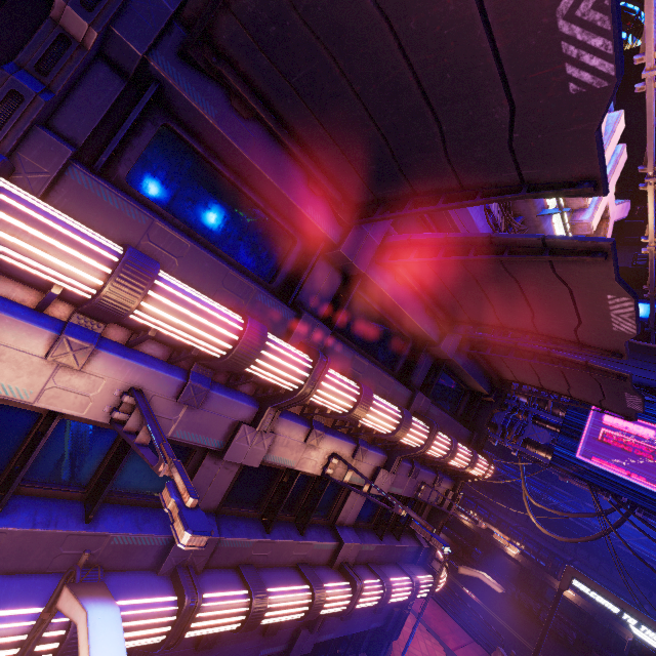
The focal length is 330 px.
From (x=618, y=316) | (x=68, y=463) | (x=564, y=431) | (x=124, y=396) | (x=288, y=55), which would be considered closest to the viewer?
(x=288, y=55)

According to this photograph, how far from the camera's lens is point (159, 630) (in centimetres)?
529

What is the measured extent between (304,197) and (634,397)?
969 centimetres

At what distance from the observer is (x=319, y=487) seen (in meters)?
9.24

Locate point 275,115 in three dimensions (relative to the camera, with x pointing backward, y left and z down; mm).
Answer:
(-5258, 846, -3409)

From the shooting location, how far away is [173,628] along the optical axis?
5.40 metres

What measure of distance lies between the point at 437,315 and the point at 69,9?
8877 mm

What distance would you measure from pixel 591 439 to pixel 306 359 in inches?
638

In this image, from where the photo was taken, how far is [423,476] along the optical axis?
446 inches

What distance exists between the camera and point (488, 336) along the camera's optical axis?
888 centimetres

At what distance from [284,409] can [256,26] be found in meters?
5.87

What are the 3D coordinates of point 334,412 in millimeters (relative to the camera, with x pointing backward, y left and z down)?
(-7297, -148, 1881)

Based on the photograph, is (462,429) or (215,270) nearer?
(215,270)

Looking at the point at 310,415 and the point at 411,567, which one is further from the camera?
the point at 411,567

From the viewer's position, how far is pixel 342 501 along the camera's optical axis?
974 centimetres

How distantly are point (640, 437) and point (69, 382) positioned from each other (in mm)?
19772

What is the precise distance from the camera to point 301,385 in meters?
6.04

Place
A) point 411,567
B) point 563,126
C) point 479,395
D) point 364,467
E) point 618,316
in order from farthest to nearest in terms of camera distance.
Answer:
point 479,395 > point 411,567 > point 364,467 > point 618,316 > point 563,126

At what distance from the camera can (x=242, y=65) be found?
4.66 m

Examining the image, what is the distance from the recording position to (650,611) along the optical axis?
23797mm

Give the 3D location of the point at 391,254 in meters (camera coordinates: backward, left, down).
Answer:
(-7.42, -1.43, -1.66)

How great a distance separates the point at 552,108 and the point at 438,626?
973 inches

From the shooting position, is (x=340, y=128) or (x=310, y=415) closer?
(x=340, y=128)
